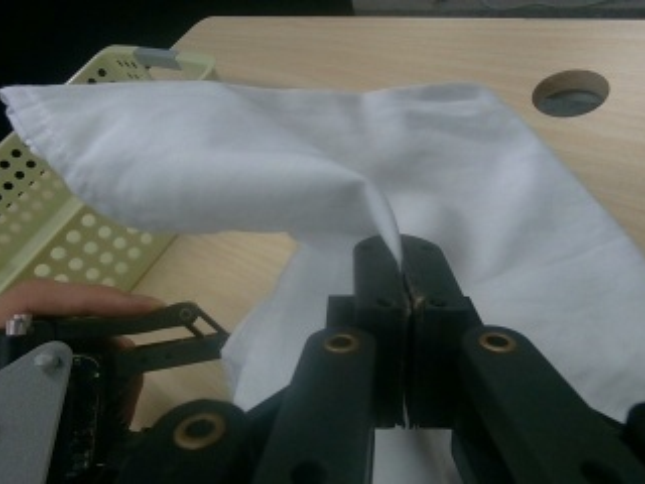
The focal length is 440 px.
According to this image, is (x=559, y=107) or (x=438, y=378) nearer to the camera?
(x=438, y=378)

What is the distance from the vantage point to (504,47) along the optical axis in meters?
0.354

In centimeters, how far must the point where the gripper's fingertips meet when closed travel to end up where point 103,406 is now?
14.6

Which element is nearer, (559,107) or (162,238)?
(559,107)

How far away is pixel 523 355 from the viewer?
0.066 metres

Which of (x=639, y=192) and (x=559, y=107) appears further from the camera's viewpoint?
(x=559, y=107)

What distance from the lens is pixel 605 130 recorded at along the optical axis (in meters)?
0.271

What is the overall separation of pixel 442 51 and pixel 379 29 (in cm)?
9.3

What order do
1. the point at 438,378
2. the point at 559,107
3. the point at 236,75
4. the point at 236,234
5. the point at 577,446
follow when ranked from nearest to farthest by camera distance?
1. the point at 577,446
2. the point at 438,378
3. the point at 559,107
4. the point at 236,234
5. the point at 236,75

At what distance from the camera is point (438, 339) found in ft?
0.252

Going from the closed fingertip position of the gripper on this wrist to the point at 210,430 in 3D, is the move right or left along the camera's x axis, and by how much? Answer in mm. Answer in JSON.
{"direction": "left", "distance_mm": 31}

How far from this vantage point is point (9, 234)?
1.545 feet

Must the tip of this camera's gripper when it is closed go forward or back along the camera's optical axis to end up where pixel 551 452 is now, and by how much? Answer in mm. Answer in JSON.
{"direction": "back", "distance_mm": 64}

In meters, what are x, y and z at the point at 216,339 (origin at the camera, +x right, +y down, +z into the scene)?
(-0.047, 0.044, 0.199)

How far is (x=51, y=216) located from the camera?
0.493 m

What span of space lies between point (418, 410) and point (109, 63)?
1.721 feet

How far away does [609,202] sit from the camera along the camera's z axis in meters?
0.243

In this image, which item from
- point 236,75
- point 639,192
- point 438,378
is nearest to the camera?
point 438,378

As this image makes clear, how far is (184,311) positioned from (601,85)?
0.311 m

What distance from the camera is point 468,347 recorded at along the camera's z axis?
0.069 metres

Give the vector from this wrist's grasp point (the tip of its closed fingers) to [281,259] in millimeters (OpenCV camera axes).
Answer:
(-46, 6, 214)

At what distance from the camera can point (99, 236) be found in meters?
0.338

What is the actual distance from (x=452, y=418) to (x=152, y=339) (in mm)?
293

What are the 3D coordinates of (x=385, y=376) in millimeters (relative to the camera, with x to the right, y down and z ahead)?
(12, 25, 80)

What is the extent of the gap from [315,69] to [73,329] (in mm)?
355

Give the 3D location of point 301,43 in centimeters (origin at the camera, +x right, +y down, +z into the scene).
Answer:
(-2.3, -22.5, 49.8)

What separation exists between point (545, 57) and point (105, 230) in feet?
1.192
